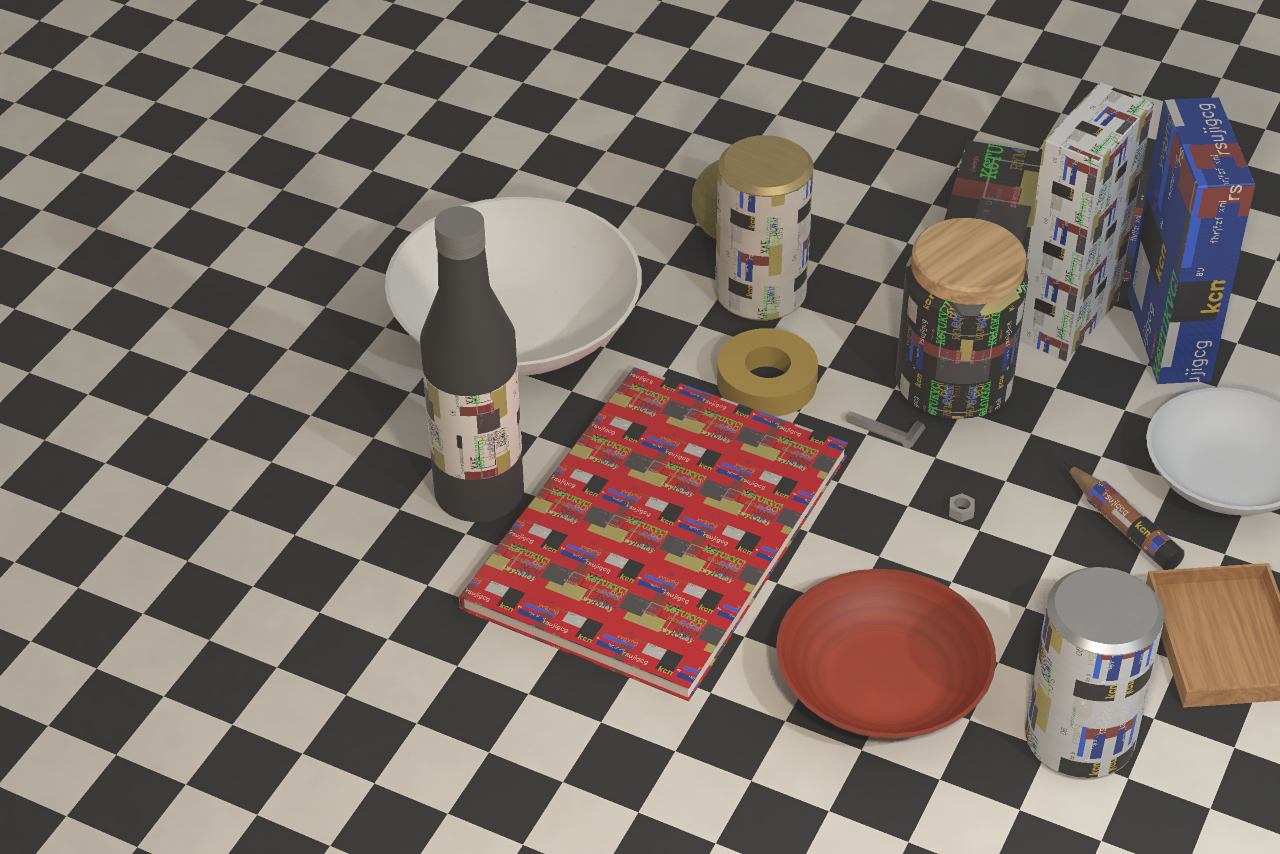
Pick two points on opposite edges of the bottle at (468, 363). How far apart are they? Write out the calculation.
Actual span ≈ 5.9 cm
Edge pixels: (422, 366), (516, 361)
Span in pixels = sqrt((516 - 422)^2 + (366 - 361)^2) = 94 px
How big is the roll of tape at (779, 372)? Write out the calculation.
Actual span ≈ 7.3 cm
Edge pixels: (719, 353), (816, 385)
Span in pixels = sqrt((816 - 719)^2 + (385 - 353)^2) = 102 px
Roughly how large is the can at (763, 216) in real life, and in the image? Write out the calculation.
Actual span ≈ 13.3 cm
Edge pixels: (760, 320), (767, 135)
Span in pixels = sqrt((767 - 760)^2 + (320 - 135)^2) = 185 px
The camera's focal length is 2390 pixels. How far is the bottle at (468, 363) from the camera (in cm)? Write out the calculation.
Depth = focal length * actual span / span in pixels = 2390 * 5.9 / 94 = 150.0 cm
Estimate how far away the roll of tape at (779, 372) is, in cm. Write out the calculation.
Depth = focal length * actual span / span in pixels = 2390 * 7.3 / 102 = 171.0 cm
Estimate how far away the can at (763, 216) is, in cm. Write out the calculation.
Depth = focal length * actual span / span in pixels = 2390 * 13.3 / 185 = 171.8 cm
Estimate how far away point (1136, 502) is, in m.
1.58
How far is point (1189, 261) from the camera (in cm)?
158.2
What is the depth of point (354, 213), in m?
1.80
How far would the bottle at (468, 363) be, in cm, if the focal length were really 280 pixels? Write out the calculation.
Depth = focal length * actual span / span in pixels = 280 * 5.9 / 94 = 17.6 cm
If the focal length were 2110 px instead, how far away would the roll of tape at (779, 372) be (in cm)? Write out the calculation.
Depth = focal length * actual span / span in pixels = 2110 * 7.3 / 102 = 151.0 cm
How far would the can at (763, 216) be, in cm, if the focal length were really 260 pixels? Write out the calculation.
Depth = focal length * actual span / span in pixels = 260 * 13.3 / 185 = 18.7 cm
